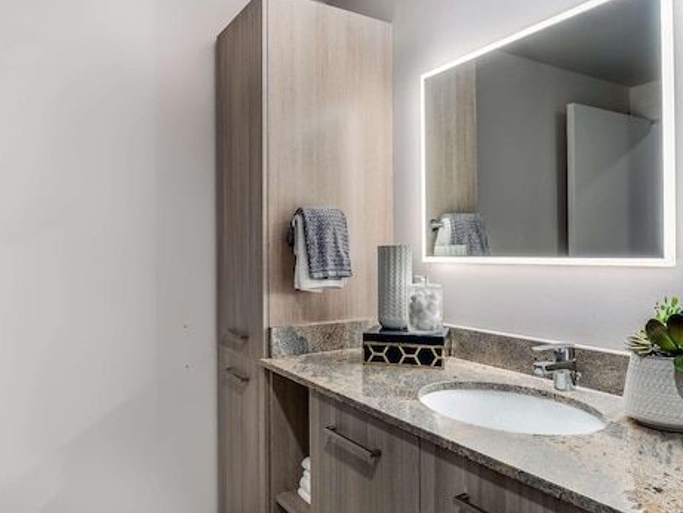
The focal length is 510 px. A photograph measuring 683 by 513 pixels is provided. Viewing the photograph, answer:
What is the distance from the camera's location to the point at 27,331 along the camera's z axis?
1793mm

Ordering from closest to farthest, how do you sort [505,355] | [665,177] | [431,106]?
[665,177]
[505,355]
[431,106]

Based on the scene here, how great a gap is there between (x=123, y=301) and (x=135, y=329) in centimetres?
12

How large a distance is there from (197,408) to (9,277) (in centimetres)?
88

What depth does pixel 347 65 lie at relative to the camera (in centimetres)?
197

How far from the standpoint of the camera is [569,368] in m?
1.39

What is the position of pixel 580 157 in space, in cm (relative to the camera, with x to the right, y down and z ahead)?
(65, -27, 144)

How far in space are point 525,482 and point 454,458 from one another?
170 mm

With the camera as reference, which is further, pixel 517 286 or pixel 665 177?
pixel 517 286

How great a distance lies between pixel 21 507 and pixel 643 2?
2469mm

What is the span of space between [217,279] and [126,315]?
0.39 m

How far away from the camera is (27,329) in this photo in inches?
70.6

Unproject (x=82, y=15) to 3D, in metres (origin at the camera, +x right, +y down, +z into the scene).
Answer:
(-0.98, -0.91, 1.89)

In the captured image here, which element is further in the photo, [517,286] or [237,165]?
[237,165]

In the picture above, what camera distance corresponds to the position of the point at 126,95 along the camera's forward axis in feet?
6.50

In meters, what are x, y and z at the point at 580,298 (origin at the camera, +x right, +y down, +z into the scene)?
(0.66, 0.12, 1.46)

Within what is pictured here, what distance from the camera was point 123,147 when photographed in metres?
1.97

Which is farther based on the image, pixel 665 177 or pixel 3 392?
pixel 3 392

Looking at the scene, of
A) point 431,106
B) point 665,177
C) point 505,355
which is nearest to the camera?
point 665,177

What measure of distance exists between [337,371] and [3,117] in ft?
4.77

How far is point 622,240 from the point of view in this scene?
4.41ft

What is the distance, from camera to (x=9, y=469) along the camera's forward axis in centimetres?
176

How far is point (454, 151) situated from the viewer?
6.03 ft
